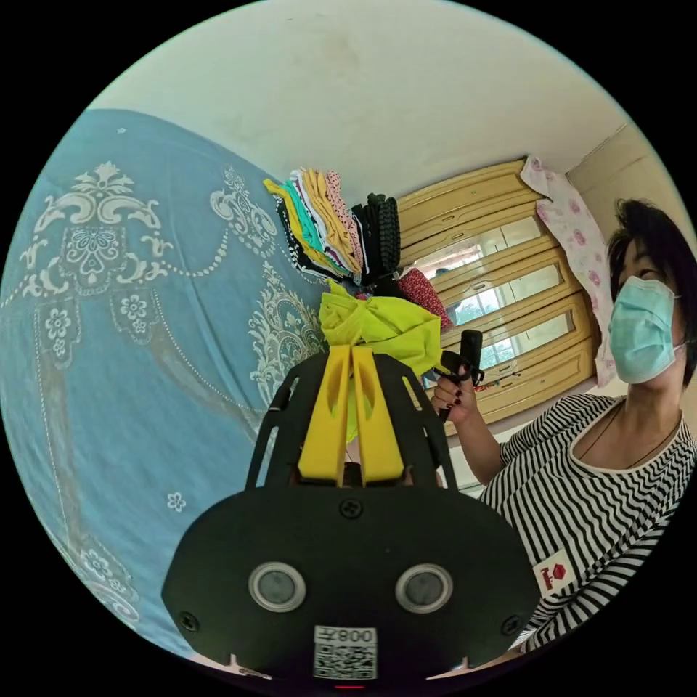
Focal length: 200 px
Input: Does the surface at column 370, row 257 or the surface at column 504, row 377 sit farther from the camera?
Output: surface at column 504, row 377
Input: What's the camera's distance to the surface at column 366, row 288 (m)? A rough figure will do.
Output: 1.4
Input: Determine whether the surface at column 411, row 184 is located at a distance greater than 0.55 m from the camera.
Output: yes
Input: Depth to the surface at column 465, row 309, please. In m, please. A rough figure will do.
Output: 1.7
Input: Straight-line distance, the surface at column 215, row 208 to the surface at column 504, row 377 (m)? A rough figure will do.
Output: 2.4
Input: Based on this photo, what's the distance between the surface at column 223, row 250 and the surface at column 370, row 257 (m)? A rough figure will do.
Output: 0.9
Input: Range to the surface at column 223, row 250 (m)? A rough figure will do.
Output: 0.4
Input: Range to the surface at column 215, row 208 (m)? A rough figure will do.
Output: 0.4
